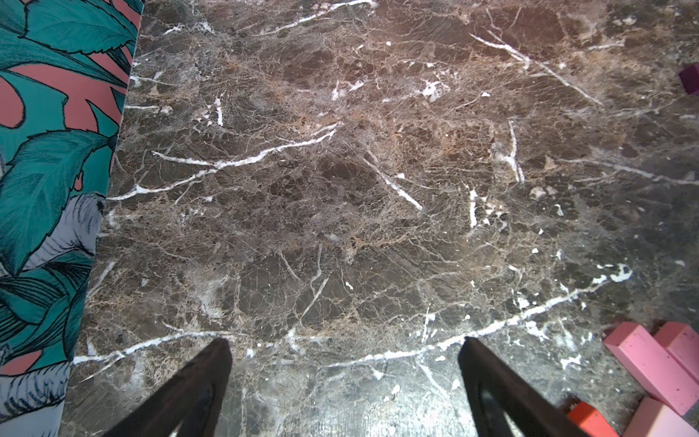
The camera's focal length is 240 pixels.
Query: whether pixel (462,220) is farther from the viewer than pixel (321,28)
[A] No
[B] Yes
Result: A
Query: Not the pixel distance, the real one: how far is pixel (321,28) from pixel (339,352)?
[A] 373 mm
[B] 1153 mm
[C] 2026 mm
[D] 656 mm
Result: A
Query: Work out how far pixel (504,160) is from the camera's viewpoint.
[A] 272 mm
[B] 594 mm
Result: A
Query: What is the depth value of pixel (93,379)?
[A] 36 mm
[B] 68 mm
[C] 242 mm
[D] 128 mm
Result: C
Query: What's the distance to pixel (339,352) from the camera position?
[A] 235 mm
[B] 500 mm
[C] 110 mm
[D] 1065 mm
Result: A
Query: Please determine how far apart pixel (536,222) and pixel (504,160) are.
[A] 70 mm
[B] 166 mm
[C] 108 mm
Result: A
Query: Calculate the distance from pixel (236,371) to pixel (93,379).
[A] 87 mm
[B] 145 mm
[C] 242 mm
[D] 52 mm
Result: B
